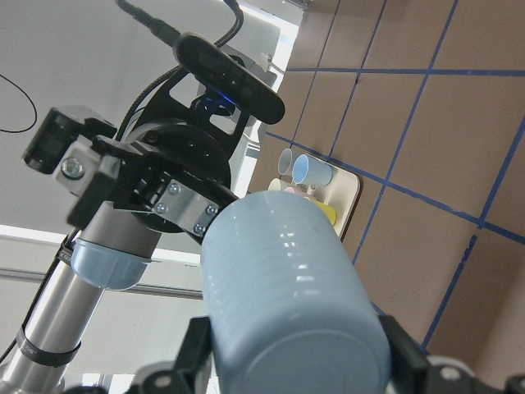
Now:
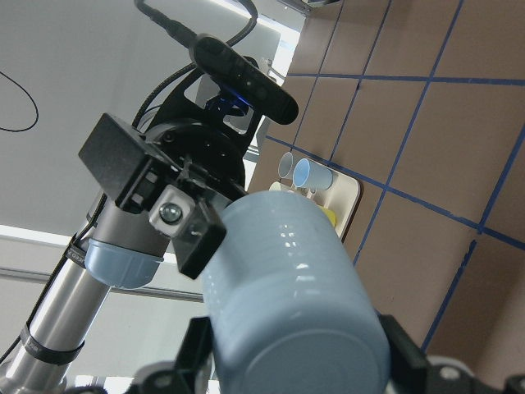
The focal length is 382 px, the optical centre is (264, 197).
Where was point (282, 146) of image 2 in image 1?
[282, 142]
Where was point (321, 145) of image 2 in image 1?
[321, 140]
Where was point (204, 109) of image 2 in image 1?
[190, 109]
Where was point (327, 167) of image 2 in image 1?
[327, 162]
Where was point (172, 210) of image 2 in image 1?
moved
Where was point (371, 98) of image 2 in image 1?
[369, 92]
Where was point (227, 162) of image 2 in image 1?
[211, 162]
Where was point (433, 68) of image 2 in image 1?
[432, 60]
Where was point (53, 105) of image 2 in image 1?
[54, 105]
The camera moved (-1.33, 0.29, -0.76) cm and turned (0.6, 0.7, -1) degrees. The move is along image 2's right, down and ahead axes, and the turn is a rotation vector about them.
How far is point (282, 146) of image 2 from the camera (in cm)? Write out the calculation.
Match in image 1: (282, 142)
Lens distortion: small
With the camera's turn undone = (282, 142) rotated by (-0.6, -0.7, 1) degrees = (278, 146)
Disparity in x = 278 − 282 = -4 px, too small to triangulate
Estimated depth ≈ 131.8 cm
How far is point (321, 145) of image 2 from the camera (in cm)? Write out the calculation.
Match in image 1: (321, 140)
Lens distortion: small
With the camera's turn undone = (321, 140) rotated by (-0.6, -0.7, 1) degrees = (317, 145)
Disparity in x = 317 − 321 = -4 px, too small to triangulate
Estimated depth ≈ 109.5 cm
